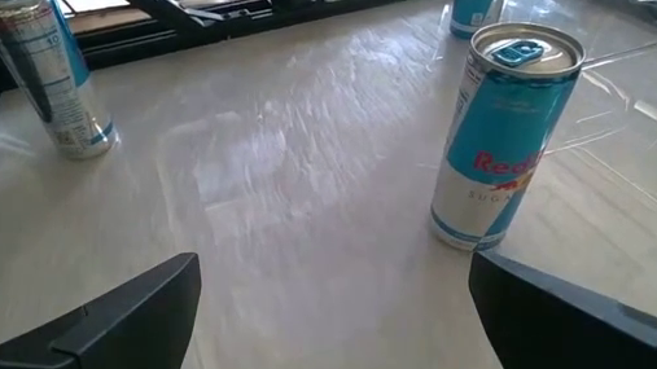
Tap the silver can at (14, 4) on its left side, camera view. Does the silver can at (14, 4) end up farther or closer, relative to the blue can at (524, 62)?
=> closer
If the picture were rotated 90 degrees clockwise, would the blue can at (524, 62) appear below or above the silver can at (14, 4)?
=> below
